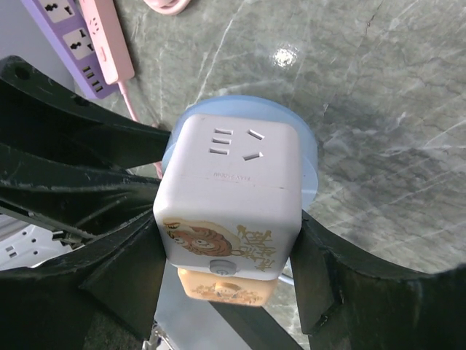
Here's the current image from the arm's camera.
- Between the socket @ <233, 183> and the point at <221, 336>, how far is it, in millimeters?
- About 547 mm.
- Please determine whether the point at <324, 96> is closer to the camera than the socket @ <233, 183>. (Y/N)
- N
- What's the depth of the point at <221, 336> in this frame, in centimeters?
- 55.6 cm, roughly.
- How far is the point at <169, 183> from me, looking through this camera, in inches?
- Depth: 4.3 in.
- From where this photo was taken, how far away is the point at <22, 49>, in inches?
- It's about 21.1 in away.
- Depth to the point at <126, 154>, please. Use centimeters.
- Roughly 20.9 cm from the viewpoint.
